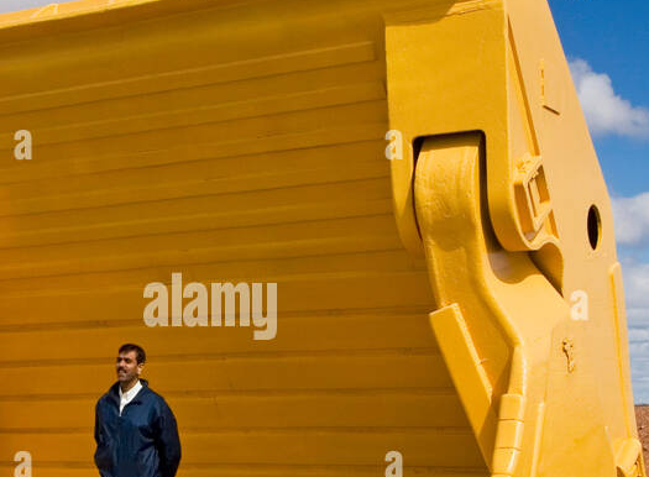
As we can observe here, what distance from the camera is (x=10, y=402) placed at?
7.57 meters

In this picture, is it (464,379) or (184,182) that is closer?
(464,379)

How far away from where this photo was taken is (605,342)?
7.00m

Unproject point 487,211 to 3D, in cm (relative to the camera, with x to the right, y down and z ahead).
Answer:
(72, -11, 561)

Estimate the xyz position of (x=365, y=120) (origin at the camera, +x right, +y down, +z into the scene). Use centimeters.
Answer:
(20, -58, 628)

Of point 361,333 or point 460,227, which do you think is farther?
point 361,333

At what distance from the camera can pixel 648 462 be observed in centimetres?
2639

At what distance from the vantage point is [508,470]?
5.18 metres

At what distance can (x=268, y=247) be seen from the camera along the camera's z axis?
685 cm

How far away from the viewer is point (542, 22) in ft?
20.4

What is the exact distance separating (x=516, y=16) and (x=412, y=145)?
2.35 ft

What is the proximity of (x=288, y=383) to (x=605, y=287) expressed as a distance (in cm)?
186

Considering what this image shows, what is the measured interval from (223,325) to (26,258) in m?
1.27

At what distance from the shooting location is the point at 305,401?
7021 mm

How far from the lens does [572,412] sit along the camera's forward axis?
581cm

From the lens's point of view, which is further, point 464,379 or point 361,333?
point 361,333

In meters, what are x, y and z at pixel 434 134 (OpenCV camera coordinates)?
(0.49, -0.46, 5.68)

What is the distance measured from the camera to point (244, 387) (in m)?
7.17

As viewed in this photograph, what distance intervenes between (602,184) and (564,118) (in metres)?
1.01

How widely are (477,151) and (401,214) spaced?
435 mm

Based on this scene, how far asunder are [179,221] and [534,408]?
2446 mm
